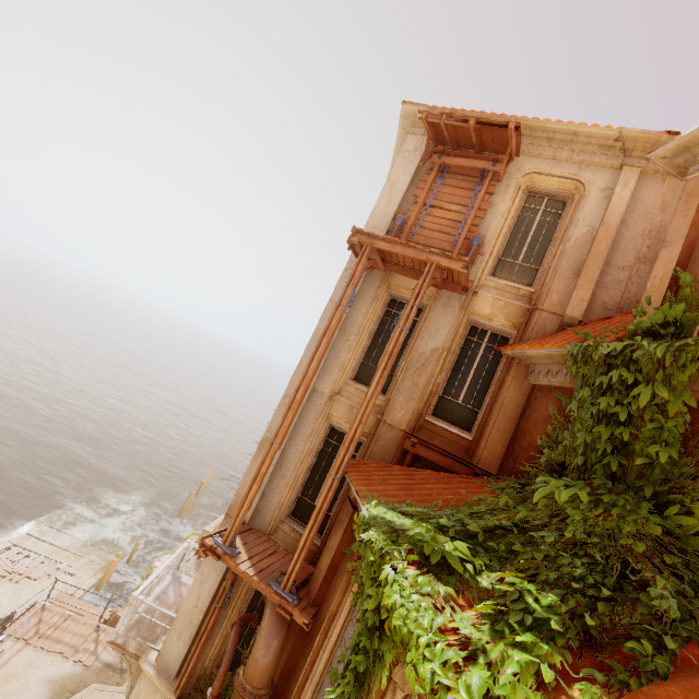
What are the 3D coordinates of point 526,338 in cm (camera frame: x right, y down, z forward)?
(406, -26, 799)

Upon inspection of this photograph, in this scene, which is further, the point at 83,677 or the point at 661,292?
the point at 83,677

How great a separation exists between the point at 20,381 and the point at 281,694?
2618 inches

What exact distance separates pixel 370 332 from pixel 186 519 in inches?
1442

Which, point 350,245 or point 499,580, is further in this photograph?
point 350,245

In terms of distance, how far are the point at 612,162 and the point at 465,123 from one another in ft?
11.9

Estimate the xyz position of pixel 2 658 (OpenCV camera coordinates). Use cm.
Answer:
(-1143, 1017, 1152)

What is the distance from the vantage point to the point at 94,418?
51688 mm

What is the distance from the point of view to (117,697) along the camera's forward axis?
1175 centimetres

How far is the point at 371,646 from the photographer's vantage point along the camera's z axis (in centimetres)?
453

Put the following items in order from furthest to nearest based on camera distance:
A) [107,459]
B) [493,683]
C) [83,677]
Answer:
[107,459] → [83,677] → [493,683]

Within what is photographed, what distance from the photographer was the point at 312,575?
742cm

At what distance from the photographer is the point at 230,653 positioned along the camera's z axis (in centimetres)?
652

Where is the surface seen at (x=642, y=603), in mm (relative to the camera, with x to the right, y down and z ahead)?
(2671, 2313, 3184)

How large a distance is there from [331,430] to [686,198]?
27.5 feet

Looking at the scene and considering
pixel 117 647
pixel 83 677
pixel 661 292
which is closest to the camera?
pixel 661 292

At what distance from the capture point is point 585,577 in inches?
139

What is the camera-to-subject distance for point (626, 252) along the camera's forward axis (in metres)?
7.80

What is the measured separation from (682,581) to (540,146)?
9356 mm

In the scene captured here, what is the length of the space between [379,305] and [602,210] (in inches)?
223

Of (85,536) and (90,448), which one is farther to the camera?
(90,448)

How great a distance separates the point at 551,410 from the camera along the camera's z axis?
268 inches

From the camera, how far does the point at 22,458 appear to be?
3475 centimetres
